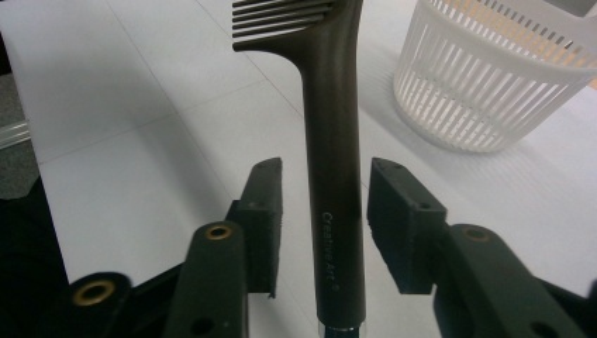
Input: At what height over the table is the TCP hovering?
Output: 0.104m
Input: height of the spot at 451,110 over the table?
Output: 0.038m
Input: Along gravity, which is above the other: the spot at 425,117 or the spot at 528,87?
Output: the spot at 528,87
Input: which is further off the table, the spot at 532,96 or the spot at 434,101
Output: the spot at 532,96
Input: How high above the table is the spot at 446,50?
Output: 0.077m
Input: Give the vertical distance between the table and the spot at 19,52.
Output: 0.000m
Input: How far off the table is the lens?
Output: 0.199m
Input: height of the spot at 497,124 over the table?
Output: 0.040m
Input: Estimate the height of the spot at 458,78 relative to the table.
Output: 0.064m
